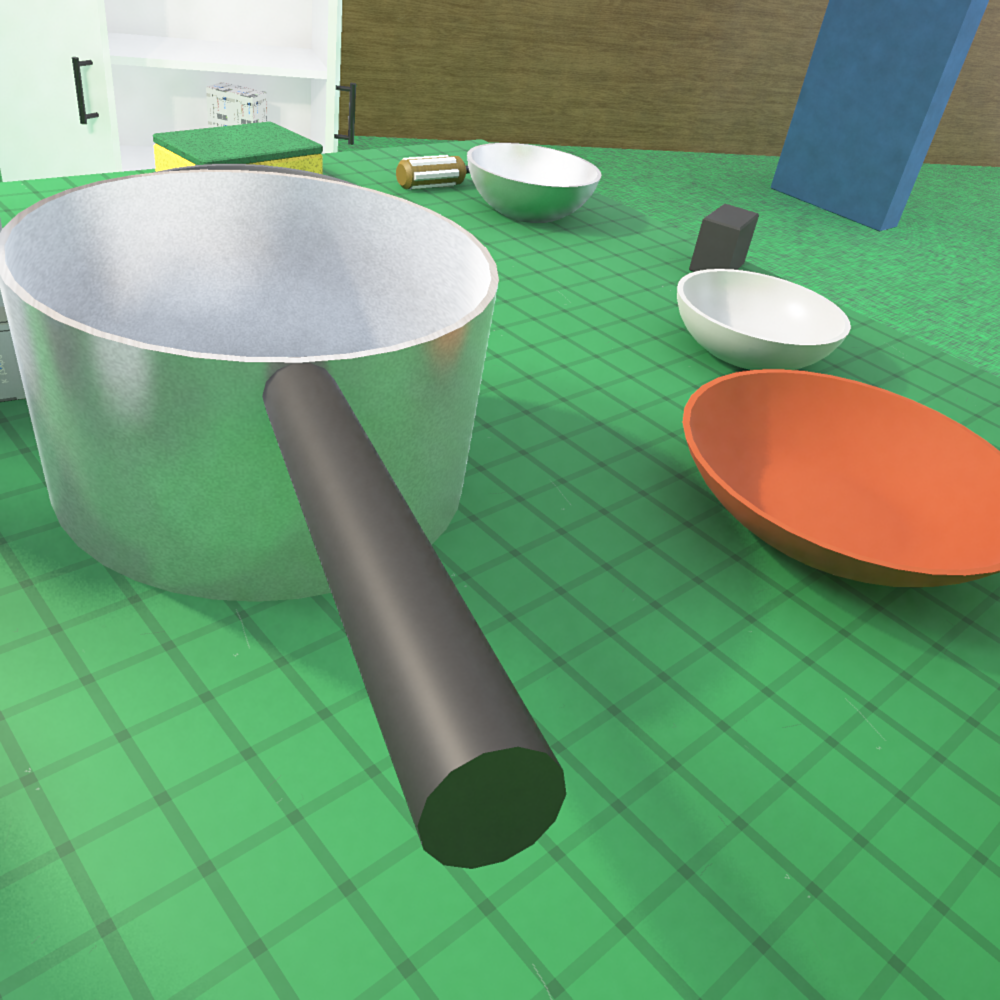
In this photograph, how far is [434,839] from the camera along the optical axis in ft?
0.401

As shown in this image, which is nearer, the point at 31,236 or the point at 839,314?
the point at 31,236

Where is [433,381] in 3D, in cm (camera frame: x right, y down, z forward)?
(-2.2, -3.9, 29.1)

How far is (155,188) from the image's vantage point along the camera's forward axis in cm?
36.5

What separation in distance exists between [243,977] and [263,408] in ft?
0.490

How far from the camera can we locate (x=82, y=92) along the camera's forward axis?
1466 mm

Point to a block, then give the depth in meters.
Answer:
(724, 239), 0.606 meters

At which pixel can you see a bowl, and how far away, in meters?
[849, 476], 0.426 meters

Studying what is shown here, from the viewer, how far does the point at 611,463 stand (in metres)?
0.413

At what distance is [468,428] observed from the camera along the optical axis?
0.339m

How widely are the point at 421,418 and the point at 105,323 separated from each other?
0.165 meters

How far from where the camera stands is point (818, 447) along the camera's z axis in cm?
43.5

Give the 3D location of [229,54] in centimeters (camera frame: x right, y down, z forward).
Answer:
(-54.2, -89.2, 179.0)

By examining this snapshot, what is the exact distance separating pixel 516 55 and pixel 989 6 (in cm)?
201.3

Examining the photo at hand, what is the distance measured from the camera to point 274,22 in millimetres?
1885

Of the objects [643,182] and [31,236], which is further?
[643,182]

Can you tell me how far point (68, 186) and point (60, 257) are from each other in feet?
1.004

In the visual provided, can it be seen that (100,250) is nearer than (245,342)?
Yes

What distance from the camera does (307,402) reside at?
23.0cm
